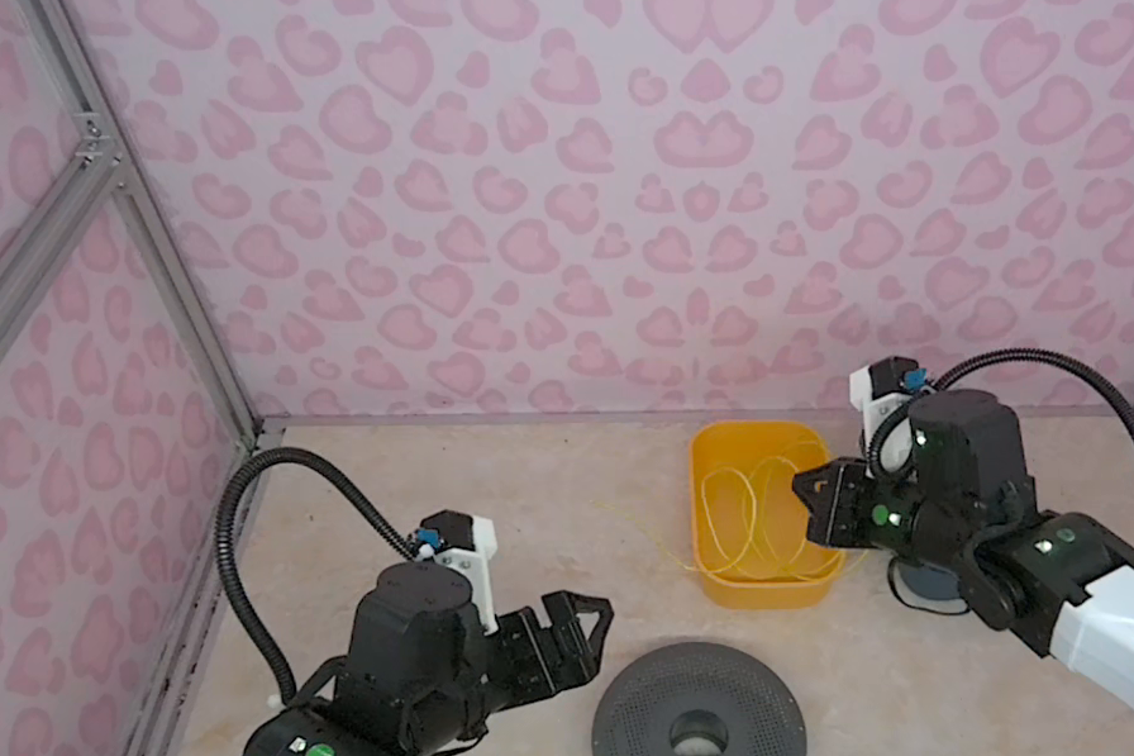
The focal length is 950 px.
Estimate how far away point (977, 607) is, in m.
0.599
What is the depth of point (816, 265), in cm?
110.0
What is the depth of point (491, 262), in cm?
108.8
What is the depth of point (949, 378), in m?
0.698
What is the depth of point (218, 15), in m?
0.886
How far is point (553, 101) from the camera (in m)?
0.951
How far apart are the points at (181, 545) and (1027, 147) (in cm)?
105.2
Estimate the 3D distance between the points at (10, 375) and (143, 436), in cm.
21.3
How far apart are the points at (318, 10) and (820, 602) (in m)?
0.771
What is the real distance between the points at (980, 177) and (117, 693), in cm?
106.9
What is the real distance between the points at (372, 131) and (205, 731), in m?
0.634
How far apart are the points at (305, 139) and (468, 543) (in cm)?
55.0
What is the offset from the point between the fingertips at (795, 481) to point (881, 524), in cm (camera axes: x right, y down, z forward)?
4.5, 3.3, -11.8
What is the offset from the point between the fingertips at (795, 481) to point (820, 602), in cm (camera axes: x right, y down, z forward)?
6.4, 12.8, 23.3
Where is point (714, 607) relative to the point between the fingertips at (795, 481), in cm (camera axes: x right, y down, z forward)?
-5.3, 13.4, 23.6
